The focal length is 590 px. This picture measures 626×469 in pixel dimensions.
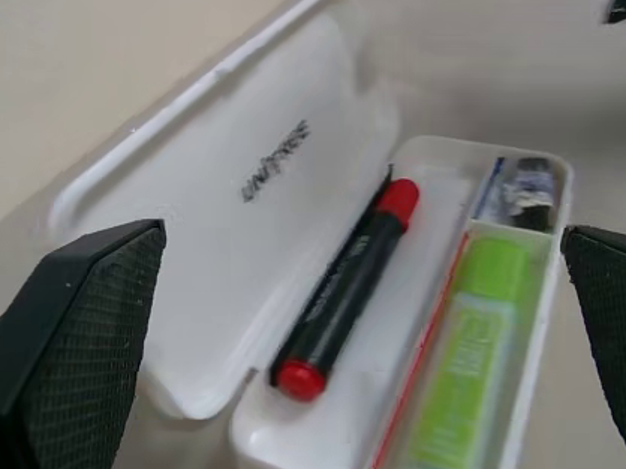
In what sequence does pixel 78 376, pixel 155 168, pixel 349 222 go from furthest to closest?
1. pixel 349 222
2. pixel 155 168
3. pixel 78 376

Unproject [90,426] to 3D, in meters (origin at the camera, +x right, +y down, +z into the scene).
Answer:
(-0.027, 0.023, 0.073)

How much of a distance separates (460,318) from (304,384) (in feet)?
0.203

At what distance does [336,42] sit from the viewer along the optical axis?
0.863 ft

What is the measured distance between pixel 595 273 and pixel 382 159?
0.228 metres

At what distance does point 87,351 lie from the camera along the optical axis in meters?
0.072

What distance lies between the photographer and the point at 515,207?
269mm

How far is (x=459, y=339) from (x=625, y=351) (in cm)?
13.3

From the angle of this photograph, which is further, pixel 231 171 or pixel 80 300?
pixel 231 171

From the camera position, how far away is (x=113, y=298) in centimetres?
8.0

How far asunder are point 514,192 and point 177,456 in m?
0.185

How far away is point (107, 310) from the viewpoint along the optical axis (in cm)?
7.8

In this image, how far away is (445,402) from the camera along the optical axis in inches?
7.65

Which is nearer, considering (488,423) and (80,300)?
(80,300)

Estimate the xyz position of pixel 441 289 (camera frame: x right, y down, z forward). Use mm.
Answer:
(53, 23, 244)

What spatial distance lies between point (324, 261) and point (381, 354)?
2.08 inches

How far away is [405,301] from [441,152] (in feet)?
0.361

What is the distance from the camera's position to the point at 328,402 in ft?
0.705

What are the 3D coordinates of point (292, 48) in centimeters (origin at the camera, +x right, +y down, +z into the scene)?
(-0.8, -7.5, 23.4)

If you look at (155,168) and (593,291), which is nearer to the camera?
(593,291)

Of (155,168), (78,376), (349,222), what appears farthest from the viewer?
(349,222)

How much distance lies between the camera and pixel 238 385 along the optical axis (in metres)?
0.222

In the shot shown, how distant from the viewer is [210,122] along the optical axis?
0.196 m
